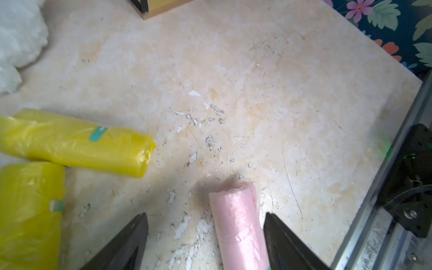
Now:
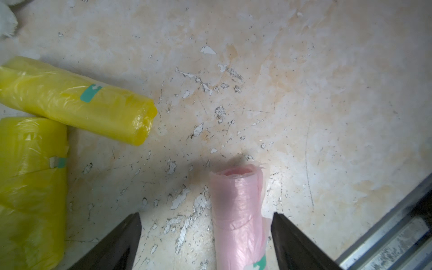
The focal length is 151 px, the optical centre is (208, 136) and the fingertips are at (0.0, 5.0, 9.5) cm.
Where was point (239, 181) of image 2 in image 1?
[237, 194]
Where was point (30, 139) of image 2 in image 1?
[34, 183]
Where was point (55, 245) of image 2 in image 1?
out of view
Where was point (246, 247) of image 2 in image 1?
[253, 256]
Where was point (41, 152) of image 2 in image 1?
[42, 196]
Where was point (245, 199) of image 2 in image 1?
[245, 210]
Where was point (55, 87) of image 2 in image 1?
[64, 131]
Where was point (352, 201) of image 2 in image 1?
[330, 203]
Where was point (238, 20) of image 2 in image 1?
[215, 71]
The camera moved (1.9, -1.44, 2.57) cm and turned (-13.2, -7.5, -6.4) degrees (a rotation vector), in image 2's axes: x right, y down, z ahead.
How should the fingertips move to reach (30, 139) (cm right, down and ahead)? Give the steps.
Same point in image 1: (34, 183)
Lens distortion: small
Without the rotation = (34, 183) rotated by (13.2, 7.5, 6.4) degrees = (76, 128)
Parallax in x = 76 - 30 = 46 px
Pixels from centre = 76 - 208 = -132 px
Depth = (focal length * move right - pixels from centre * move ahead) / parallax = (151 * 1.9 - (-132) * 2.57) / 46 = (286.9 - (-339.24)) / 46 = 626.14 / 46 = 13.6 cm
Right of the camera = (x - centre x) * depth / focal length = (30 - 208) * 13.6 / 151 = -16.0 cm
Down from the camera = (y - centre y) * depth / focal length = (139 - 136) * 13.6 / 151 = 0.3 cm
Offset = (right, down, depth) - fingertips = (-16.0, 0.3, 13.6) - (0.0, 5.0, 9.5) = (-16.0, -4.7, 4.1) cm
If I closed now, would that point be between the fingertips? no
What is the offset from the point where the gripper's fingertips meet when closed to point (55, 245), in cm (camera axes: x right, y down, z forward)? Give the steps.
Same point in image 1: out of view, so can't triangulate
Depth by eye ~ 15.0 cm
Right of the camera ~ -15.3 cm
Down from the camera ~ 10.2 cm
Offset = (right, down, depth) - fingertips = (-15.3, 10.2, 15.0) - (0.0, 5.0, 9.5) = (-15.3, 5.2, 5.5) cm
If I closed now, would that point be between the fingertips? no
